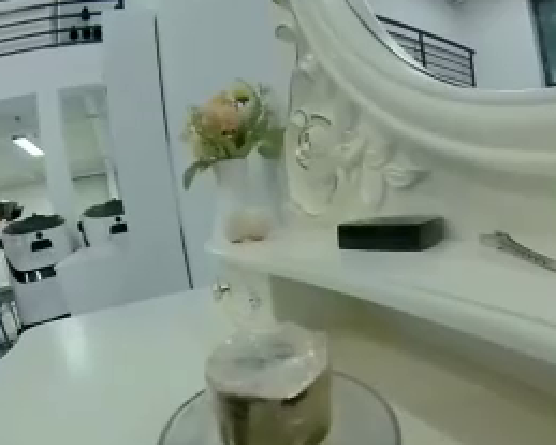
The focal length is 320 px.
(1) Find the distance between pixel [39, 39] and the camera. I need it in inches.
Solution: about 115.9 in
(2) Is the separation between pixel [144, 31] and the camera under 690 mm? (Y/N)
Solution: N
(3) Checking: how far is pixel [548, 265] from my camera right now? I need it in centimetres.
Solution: about 13.4 cm
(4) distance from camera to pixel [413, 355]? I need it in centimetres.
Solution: about 23.2 cm
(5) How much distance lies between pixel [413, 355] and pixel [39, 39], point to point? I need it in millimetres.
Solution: about 4363 mm
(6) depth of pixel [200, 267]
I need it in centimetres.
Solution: about 140.7 cm
